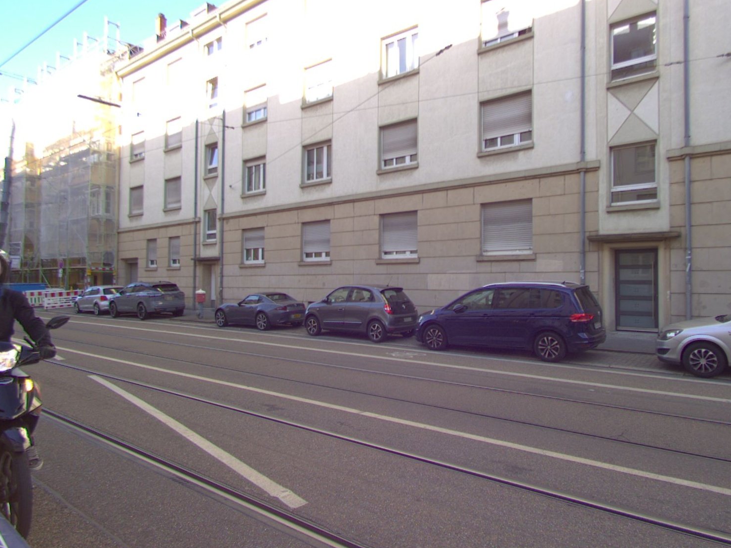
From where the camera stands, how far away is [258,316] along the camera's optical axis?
54.4 feet

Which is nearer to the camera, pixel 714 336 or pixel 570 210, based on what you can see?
pixel 714 336

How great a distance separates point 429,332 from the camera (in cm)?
1198

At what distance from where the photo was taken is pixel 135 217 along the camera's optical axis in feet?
98.5

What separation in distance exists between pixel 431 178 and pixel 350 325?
5999 mm

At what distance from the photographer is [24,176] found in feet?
123

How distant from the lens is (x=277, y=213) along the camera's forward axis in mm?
21797

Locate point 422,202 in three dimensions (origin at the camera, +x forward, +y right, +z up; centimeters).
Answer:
(1694, 198, 241)

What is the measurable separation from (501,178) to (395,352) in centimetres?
685

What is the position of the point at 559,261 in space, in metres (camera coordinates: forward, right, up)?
(13.98, 5.57, 0.35)

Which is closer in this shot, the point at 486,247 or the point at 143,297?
the point at 486,247

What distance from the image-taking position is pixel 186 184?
26662 mm

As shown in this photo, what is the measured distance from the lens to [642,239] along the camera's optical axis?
41.6 feet

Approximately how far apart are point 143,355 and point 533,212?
11013mm

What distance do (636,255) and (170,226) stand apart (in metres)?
23.1

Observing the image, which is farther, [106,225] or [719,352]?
[106,225]

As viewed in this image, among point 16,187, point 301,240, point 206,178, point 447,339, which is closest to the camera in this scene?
point 447,339

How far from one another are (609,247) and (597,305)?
3.46 m

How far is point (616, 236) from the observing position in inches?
500

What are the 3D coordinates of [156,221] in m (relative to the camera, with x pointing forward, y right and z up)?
(28.57, -12.01, 2.95)

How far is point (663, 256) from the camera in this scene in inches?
486

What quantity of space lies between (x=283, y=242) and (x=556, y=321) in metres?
13.8

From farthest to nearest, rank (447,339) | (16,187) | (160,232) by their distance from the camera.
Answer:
(16,187) → (160,232) → (447,339)
